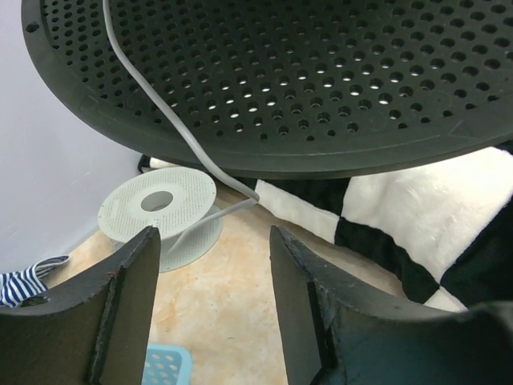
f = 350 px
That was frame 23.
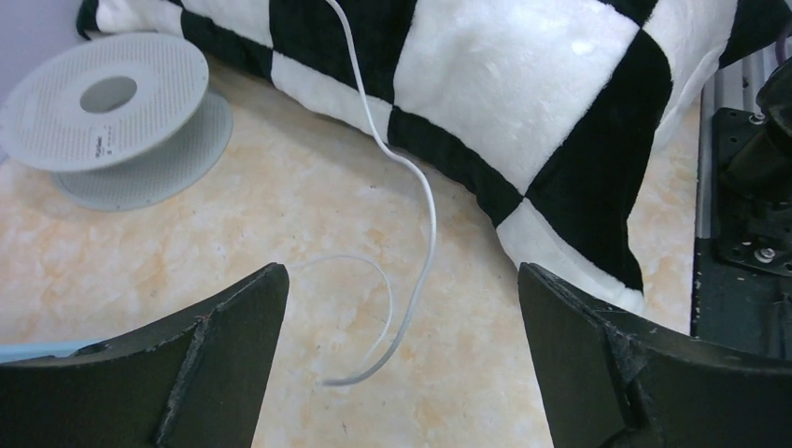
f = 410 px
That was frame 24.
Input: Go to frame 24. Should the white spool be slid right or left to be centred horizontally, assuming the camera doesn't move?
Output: Right.
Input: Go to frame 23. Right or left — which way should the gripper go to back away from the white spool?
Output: Right.
